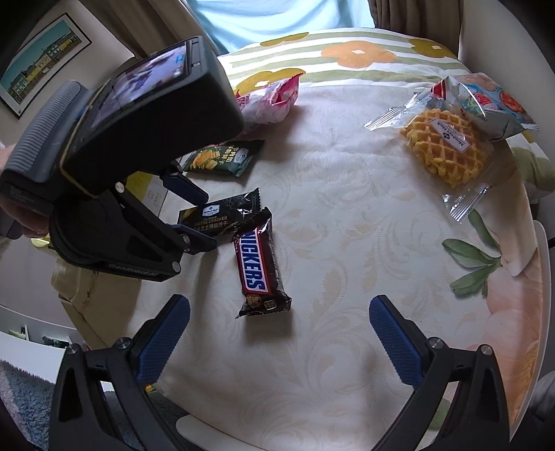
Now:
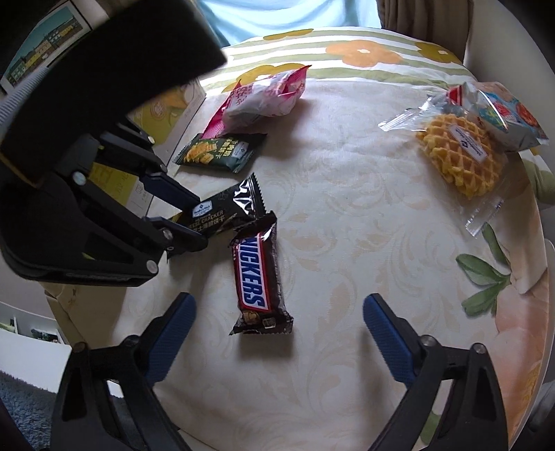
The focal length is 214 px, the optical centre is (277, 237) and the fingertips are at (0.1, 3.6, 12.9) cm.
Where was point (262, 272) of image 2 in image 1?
[261, 259]
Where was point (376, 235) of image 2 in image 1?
[363, 225]
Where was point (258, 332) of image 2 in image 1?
[261, 312]
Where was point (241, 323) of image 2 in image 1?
[246, 307]
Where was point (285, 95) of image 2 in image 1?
[278, 104]
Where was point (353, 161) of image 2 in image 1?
[342, 160]
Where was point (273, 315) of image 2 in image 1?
[274, 297]
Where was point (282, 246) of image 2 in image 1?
[279, 239]
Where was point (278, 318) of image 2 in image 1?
[278, 300]
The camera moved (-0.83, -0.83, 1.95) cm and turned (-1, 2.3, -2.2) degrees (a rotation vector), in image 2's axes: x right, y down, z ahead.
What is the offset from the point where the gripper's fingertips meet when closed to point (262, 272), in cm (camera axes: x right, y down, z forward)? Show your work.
In image 1: (261, 259)
Lens distortion: small
Without the rotation = (261, 259) rotated by (1, -2.3, 2.2) degrees = (252, 255)
Shift in y = 255 − 272 = -17 px
Pixels from centre = 255 − 237 = 18 px
Depth = (focal length × move down − pixels from centre × move ahead) / shift = (214 × (-0.83) − 18 × 1.95) / (-17) = (-177.62 − 35.1) / (-17) = -212.72 / (-17) = 12.5 cm
Right of the camera = (x − centre x) × depth / focal length = (262 − 277) × 12.5 / 214 = -0.9 cm
Down from the camera = (y − centre y) × depth / focal length = (272 − 237) × 12.5 / 214 = 2.0 cm
Offset = (right, down, depth) − fingertips = (-0.9, 2.0, 12.5) − (0.1, 3.6, 12.9) = (-1.0, -1.6, -0.4) cm
Is that point where the fingertips would close? maybe
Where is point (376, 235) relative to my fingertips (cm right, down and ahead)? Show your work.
In image 1: (363, 225)
Lens distortion: too large to triangulate
Estimated depth ≈ 13.7 cm
Right of the camera ≈ 6.8 cm
Down from the camera ≈ -0.1 cm
Offset = (right, down, depth) − fingertips = (6.8, -0.1, 13.7) − (0.1, 3.6, 12.9) = (6.7, -3.7, 0.8) cm
Is that point where the fingertips would close? no
